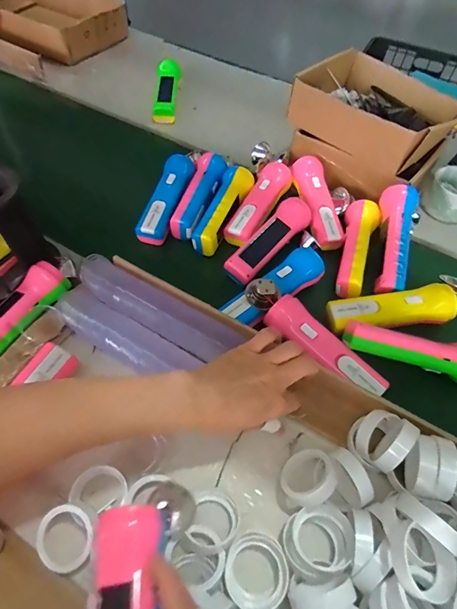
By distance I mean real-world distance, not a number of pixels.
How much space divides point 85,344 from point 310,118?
18.84 inches

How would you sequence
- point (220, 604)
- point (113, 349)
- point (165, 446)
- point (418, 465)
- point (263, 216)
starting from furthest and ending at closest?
1. point (263, 216)
2. point (113, 349)
3. point (165, 446)
4. point (418, 465)
5. point (220, 604)

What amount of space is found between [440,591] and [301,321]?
266 mm

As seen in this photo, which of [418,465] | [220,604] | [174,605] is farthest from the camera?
[418,465]

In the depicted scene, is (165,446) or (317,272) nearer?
(165,446)

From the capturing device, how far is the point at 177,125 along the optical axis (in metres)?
0.742

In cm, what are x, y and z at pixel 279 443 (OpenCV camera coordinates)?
(5.4, 14.9, 40.3)

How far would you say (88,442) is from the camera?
11.77 inches

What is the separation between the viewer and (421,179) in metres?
0.643

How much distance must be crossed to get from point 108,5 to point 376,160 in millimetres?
724

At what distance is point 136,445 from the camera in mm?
387

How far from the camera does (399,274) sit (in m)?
0.496

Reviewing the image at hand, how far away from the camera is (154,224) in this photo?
54.1cm

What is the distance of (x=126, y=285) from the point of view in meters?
0.453

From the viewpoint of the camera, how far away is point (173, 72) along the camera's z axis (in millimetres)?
789

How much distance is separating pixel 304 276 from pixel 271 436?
0.207 meters

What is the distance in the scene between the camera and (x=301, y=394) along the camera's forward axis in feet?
1.374

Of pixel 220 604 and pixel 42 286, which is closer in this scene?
pixel 220 604

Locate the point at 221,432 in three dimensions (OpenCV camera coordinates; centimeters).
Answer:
(-0.6, 11.8, 34.5)

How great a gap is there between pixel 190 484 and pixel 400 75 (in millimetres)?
725

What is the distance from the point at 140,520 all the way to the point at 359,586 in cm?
18.6

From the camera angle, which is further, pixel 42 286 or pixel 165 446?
pixel 42 286

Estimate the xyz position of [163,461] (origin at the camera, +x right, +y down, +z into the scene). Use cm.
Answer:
(-6.7, 16.1, 38.6)
